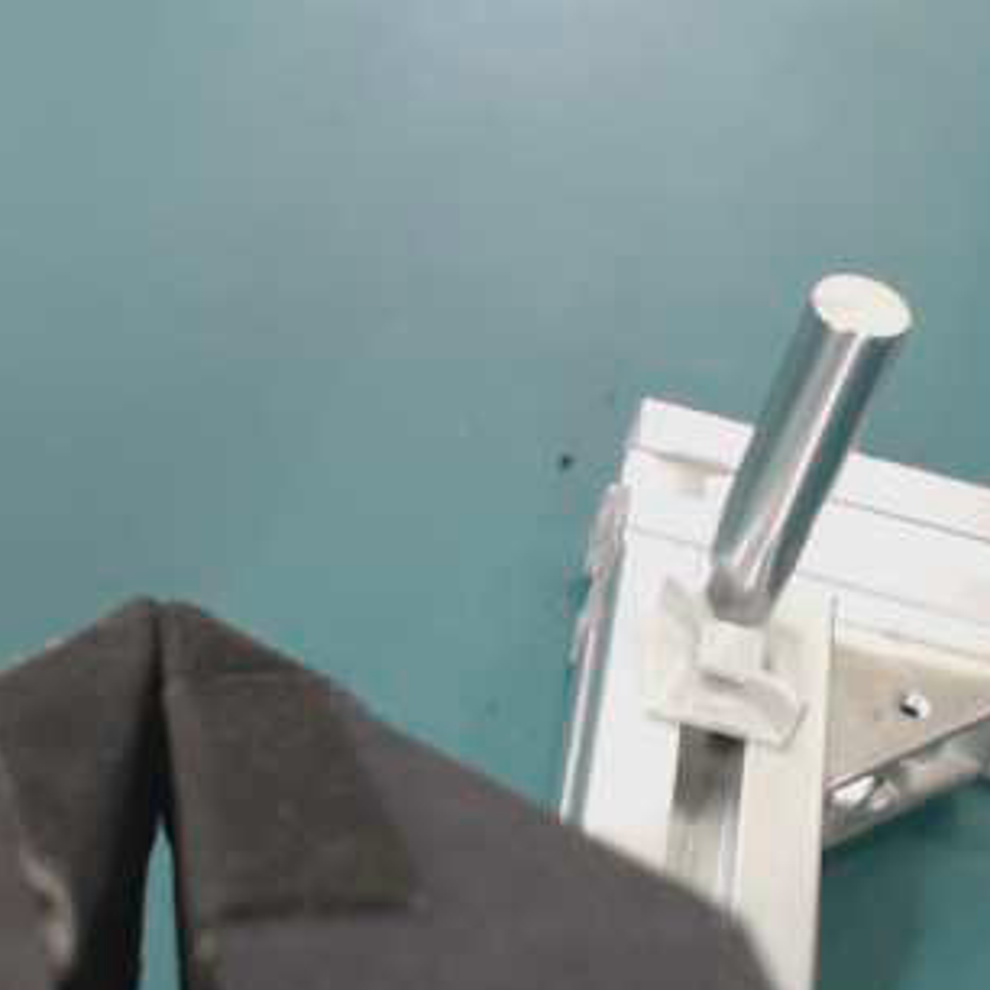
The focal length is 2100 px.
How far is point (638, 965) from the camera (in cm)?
8.3
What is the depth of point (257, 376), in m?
0.346
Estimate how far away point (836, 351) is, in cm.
24.4
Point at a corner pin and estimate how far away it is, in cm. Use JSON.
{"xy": [803, 454], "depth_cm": 25.6}
